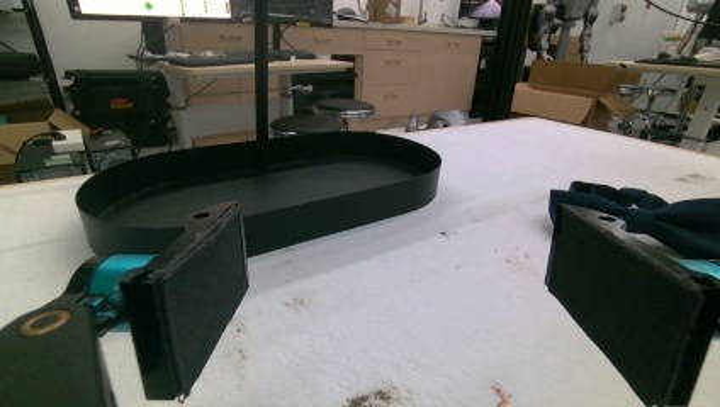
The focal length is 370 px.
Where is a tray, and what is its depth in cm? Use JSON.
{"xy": [316, 183], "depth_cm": 35.6}
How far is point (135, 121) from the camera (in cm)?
239.4
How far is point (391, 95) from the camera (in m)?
3.158
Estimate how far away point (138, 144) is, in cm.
245.2
